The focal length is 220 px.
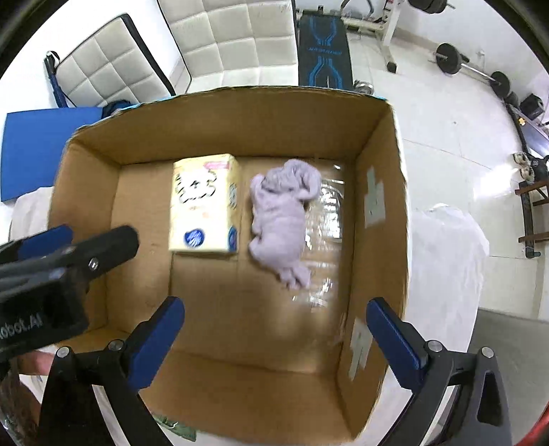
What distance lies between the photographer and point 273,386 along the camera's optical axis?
0.170 meters

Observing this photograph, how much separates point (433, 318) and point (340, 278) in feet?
0.466

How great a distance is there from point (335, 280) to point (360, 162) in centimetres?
12.1

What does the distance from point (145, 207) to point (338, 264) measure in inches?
9.44

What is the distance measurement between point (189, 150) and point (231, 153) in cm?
4.8

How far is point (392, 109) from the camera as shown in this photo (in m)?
0.123

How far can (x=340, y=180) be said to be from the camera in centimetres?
22.3

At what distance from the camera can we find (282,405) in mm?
140

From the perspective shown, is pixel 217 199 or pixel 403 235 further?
pixel 217 199

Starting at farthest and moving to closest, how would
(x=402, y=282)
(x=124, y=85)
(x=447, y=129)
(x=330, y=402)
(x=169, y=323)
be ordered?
(x=447, y=129) → (x=124, y=85) → (x=330, y=402) → (x=402, y=282) → (x=169, y=323)

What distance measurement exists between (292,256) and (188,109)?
0.152 m

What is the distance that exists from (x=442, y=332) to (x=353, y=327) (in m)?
0.151

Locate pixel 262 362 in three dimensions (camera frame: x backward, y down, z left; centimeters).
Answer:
(-20.5, 15.2, 1.4)

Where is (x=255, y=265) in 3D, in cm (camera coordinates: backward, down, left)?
(-22.2, 4.4, 2.0)

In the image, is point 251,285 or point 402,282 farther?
point 251,285

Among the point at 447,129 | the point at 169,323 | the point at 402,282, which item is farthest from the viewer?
the point at 447,129

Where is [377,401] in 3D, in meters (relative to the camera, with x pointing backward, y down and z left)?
(-0.096, 0.116, -0.069)

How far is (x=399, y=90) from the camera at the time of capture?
1.034 m

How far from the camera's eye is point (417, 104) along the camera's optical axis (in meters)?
1.009

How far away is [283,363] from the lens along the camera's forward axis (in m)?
0.202

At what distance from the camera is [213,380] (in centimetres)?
17.0

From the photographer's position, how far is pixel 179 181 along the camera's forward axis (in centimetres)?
19.8
